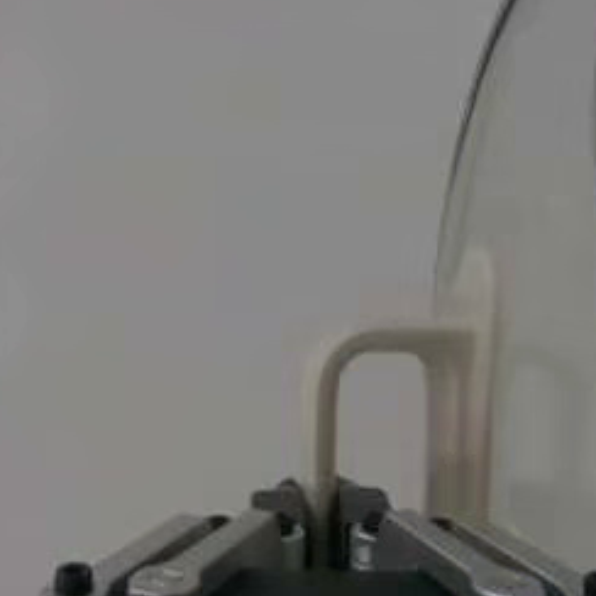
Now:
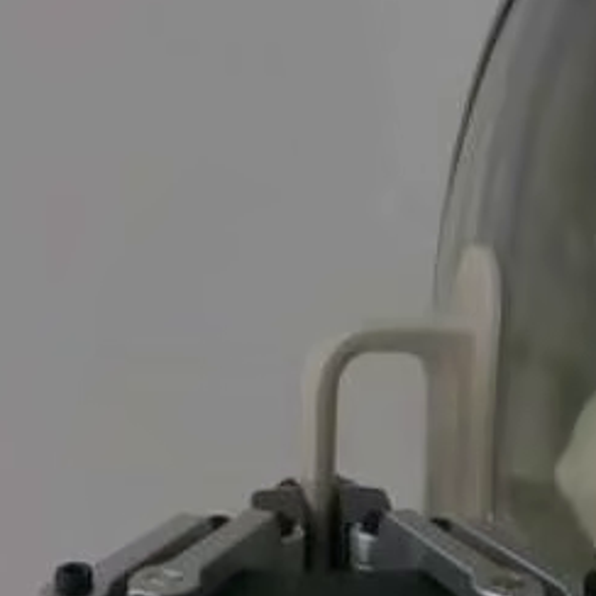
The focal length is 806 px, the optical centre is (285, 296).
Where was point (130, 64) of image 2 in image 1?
out of view
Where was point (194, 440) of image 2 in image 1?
[328, 134]
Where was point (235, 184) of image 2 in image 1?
out of view
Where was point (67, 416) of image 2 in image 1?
[218, 103]
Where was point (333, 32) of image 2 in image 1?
out of view
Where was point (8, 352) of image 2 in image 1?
[173, 42]
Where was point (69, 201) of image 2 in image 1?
out of view
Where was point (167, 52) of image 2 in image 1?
out of view
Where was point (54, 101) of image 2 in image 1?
out of view
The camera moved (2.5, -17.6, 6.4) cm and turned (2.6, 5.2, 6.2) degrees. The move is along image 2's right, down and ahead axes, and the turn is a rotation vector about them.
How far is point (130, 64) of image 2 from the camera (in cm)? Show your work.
Match in image 1: out of view, so can't triangulate
Depth ~ 49.8 cm
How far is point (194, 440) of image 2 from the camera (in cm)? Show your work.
Match in image 1: (328, 134)
Lens distortion: small
With the camera's turn undone = (328, 134) rotated by (-2.6, -5.2, -6.2) degrees = (239, 172)
Disparity in y = 172 - 440 = -268 px
Pixels from centre = 172 - 296 = -124 px
Depth = (focal length * move down - pixels from centre * move ahead) / disparity = (806 * (-17.6) - (-124) * 6.4) / (-268) = (-14185.6 - (-793.6)) / (-268) = -13392 / (-268) = 50.0 cm
